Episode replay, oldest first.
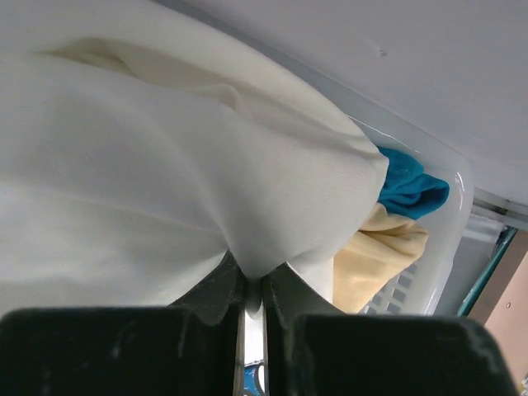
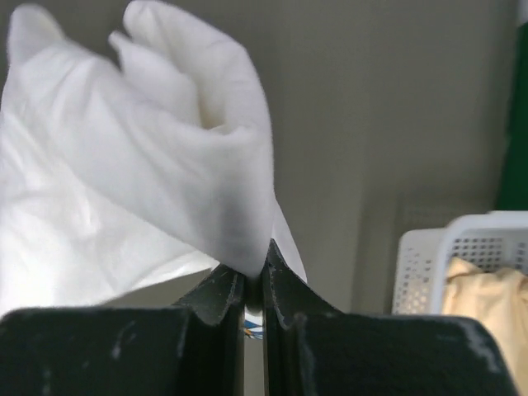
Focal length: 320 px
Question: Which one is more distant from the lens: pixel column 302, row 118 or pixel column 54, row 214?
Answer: In this photo, of pixel column 302, row 118 and pixel column 54, row 214, the more distant one is pixel column 302, row 118.

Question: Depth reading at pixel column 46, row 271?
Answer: In this image, the depth of pixel column 46, row 271 is roughly 27.0 centimeters.

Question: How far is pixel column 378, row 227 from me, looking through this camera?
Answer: Pixel column 378, row 227 appears at a camera distance of 40.8 centimeters.

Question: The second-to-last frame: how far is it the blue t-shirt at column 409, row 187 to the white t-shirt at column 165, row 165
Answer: In the real scene, the blue t-shirt at column 409, row 187 and the white t-shirt at column 165, row 165 are separated by 13.6 centimeters, point to point.

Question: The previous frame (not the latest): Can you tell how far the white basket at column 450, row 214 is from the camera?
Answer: Along the camera's viewing axis, the white basket at column 450, row 214 is 20.2 centimeters out.

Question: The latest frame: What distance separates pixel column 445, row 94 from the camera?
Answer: From the lens, pixel column 445, row 94 is about 41.2 centimeters away.

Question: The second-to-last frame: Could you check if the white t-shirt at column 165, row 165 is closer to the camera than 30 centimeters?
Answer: Yes

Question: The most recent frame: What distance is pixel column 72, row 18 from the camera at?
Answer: Pixel column 72, row 18 sits 29.8 centimeters from the camera.

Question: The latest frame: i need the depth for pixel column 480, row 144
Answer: The camera is separated from pixel column 480, row 144 by 43.5 centimeters.

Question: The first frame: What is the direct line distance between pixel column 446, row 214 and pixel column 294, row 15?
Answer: The distance of pixel column 446, row 214 from pixel column 294, row 15 is about 17.1 centimeters.

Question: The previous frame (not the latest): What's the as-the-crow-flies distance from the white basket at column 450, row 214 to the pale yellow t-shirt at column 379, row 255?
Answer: distance from the white basket at column 450, row 214 to the pale yellow t-shirt at column 379, row 255 is roughly 5.9 centimeters

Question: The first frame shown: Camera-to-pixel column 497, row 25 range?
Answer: Relative to the camera, pixel column 497, row 25 sits at a depth of 6.8 centimeters.

